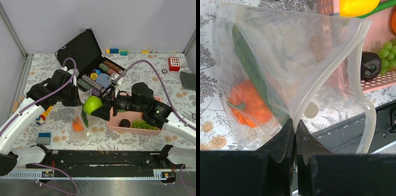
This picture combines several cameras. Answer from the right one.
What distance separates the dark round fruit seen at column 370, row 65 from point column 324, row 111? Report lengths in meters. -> 0.141 meters
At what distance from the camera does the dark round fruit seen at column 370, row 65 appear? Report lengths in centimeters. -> 35.7 centimeters
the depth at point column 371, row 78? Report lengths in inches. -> 14.5 inches
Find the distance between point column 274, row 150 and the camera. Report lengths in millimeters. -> 81 millimeters
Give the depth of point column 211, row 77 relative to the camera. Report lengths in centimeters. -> 31.5 centimeters
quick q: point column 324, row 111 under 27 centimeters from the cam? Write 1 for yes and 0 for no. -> 0
